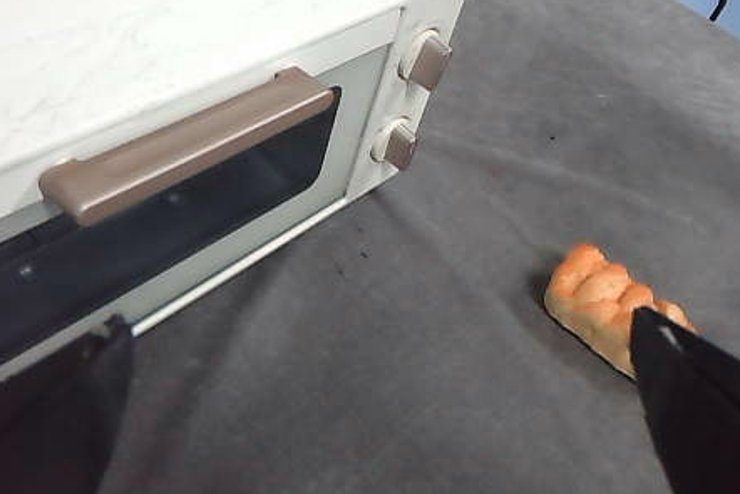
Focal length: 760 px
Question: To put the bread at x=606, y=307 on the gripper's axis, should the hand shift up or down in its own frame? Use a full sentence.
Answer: In gripper coordinates, the vertical direction toward the bread at x=606, y=307 is down.

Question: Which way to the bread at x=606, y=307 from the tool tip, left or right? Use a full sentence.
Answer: With respect to the fingers, the bread at x=606, y=307 is located on the right.

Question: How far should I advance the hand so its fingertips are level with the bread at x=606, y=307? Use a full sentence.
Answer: Counting only the direction the gripper points, the bread at x=606, y=307 is ahead of the jaw tips by 13.5 inches.

